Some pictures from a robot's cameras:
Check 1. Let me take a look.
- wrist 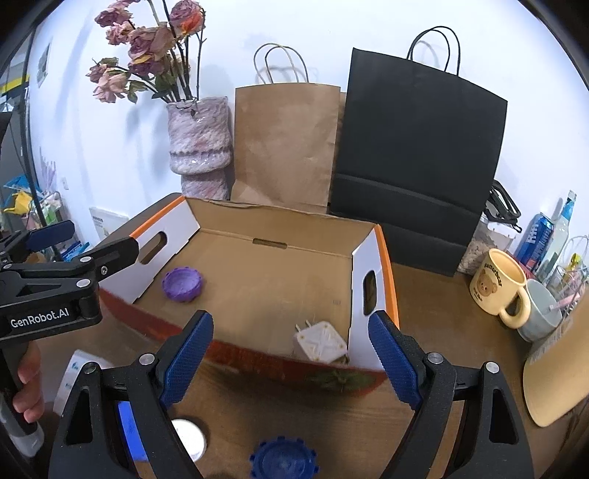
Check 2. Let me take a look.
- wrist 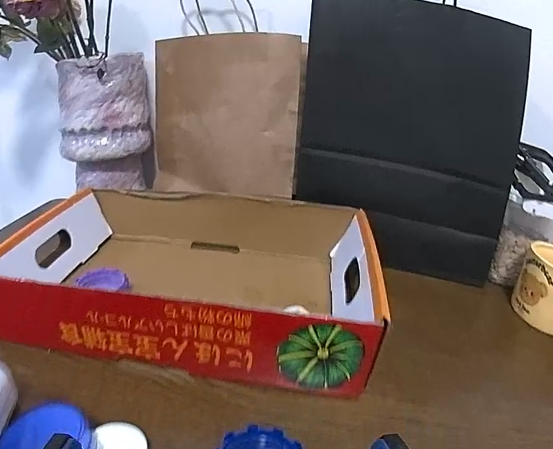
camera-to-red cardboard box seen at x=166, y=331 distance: 268 millimeters.
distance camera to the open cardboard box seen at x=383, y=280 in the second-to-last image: 226 millimeters.
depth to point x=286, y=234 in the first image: 354 millimeters.
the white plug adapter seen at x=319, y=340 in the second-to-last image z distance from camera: 197 millimeters.
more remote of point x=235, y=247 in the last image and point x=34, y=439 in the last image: Point x=235, y=247 in the last image.
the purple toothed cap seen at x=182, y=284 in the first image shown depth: 256 millimeters.
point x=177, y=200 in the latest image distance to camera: 473 millimeters.
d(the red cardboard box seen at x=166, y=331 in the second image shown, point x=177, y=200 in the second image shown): 232 millimeters.
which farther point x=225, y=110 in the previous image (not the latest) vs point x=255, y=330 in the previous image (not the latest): Point x=225, y=110 in the previous image (not the latest).
